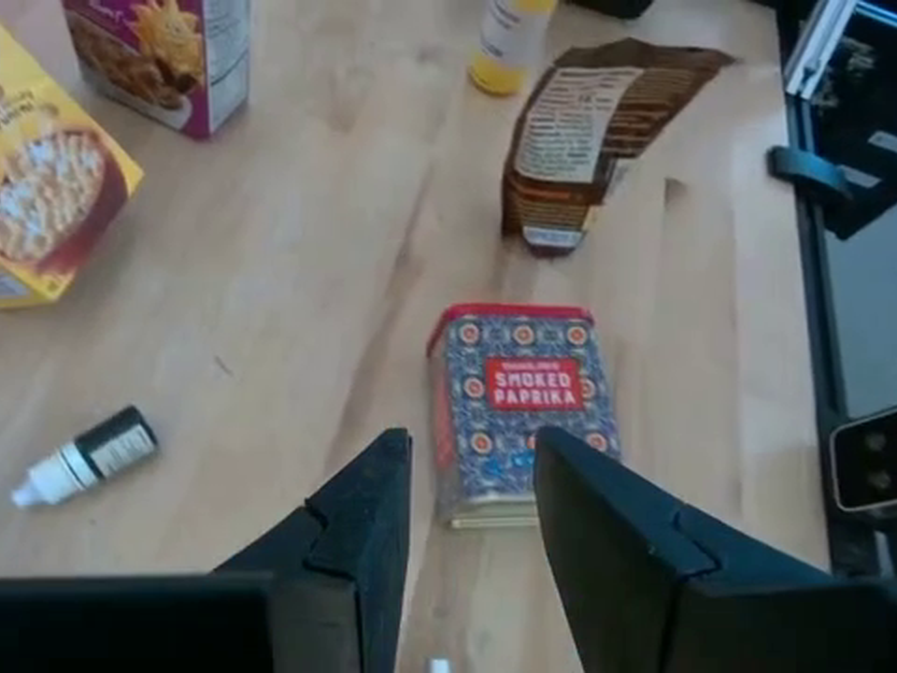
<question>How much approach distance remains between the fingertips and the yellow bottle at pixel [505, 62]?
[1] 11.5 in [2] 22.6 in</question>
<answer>[1]</answer>
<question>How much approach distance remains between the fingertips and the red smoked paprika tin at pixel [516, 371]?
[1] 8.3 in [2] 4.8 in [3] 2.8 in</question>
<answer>[2]</answer>
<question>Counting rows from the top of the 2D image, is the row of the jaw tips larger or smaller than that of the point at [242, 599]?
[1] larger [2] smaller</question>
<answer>[2]</answer>
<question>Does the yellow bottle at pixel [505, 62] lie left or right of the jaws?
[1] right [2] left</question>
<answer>[1]</answer>
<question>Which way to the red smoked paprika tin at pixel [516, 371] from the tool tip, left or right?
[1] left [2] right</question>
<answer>[2]</answer>
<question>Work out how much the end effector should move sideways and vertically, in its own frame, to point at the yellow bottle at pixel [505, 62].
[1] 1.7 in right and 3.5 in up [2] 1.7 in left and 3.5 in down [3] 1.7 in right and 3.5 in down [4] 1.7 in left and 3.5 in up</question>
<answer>[1]</answer>
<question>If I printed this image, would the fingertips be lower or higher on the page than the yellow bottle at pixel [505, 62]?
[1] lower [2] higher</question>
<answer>[1]</answer>
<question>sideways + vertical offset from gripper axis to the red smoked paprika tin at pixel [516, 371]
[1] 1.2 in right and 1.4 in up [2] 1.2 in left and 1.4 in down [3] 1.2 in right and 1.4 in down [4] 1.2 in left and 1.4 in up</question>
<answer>[3]</answer>
